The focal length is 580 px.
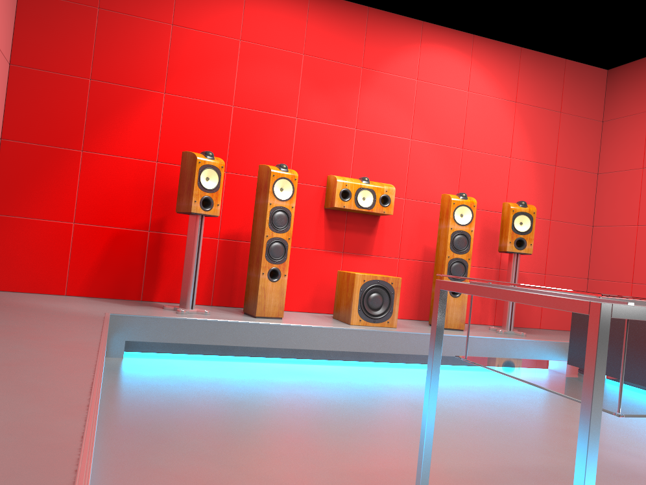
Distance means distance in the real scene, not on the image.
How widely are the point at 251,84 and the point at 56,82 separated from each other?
1350 mm

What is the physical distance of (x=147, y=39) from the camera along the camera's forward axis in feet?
13.4

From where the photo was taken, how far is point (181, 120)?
4.18m

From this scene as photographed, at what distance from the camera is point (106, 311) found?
335 centimetres

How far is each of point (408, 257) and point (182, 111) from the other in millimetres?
2140

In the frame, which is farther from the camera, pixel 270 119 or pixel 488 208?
pixel 488 208

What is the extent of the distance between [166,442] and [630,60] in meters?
5.24

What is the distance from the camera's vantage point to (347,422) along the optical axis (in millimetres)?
2494

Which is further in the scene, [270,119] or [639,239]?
[639,239]

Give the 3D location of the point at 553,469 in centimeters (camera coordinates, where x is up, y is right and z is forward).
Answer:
(-85, 87, 216)

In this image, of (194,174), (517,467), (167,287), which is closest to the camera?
(517,467)

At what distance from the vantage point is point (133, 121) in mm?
4066

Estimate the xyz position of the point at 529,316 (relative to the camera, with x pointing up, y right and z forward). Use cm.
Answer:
(-67, 187, 522)

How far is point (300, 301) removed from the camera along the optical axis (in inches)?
177

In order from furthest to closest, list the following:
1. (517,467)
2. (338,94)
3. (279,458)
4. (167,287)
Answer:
(338,94) → (167,287) → (517,467) → (279,458)

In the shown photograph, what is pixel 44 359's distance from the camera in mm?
1982

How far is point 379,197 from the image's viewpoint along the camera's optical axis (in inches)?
185

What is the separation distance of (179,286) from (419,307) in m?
1.99

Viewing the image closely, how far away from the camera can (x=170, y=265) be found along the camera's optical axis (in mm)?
4162

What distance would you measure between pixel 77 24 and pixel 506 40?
352 centimetres

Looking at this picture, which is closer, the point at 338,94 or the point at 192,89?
the point at 192,89

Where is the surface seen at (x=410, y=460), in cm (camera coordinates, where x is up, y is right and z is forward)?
(-79, 32, 209)

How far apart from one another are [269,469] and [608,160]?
475 centimetres
